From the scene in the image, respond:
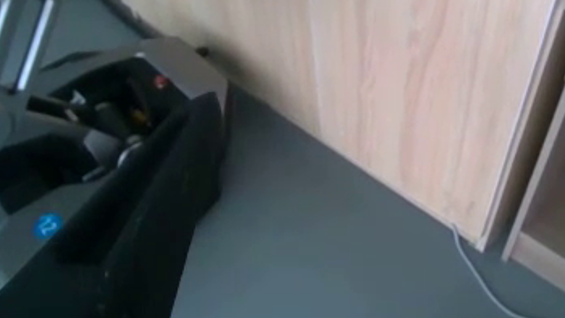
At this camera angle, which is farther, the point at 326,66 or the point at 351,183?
the point at 351,183

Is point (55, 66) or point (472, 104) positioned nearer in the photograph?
point (472, 104)

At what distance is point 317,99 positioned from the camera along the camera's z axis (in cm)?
112.9

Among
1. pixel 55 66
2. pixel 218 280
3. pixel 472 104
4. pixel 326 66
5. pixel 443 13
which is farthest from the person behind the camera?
pixel 55 66

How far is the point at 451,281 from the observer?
106.9cm

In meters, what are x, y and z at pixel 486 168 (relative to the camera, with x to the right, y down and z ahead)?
(0.355, 0.020, 0.892)

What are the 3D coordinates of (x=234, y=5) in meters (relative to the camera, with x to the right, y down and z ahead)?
(-0.094, -0.316, 1.140)

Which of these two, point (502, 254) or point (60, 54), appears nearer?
point (502, 254)

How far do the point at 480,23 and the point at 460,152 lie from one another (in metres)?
0.268

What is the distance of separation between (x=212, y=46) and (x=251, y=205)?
39.6cm

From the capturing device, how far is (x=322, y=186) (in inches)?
48.47

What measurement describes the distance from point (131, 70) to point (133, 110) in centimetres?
9.1

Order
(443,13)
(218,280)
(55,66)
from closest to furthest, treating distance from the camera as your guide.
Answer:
(443,13), (218,280), (55,66)

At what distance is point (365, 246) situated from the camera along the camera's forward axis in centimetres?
113.9

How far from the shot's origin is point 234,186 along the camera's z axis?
1.261m

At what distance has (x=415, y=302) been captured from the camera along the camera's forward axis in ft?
3.472

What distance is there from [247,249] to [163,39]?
498 mm

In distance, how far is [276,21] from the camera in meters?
1.065

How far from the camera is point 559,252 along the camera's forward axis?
37.86 inches

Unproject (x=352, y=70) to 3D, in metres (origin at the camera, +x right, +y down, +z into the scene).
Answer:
(0.132, -0.161, 0.986)

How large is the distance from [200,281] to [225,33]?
21.16 inches

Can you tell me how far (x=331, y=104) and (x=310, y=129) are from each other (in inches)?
5.36

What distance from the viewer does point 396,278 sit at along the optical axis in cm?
109.1
